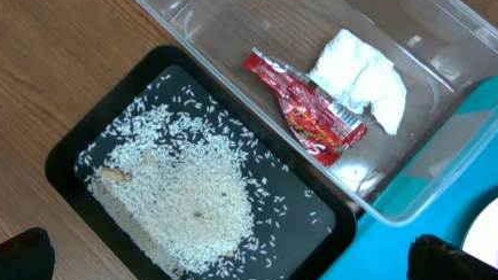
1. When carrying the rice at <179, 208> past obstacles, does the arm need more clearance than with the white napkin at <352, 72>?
yes
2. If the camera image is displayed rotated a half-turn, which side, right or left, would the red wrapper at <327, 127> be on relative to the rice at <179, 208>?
left
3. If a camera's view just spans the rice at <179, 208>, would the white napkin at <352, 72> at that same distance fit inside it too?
yes
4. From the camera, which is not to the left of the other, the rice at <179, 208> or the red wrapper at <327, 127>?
the red wrapper
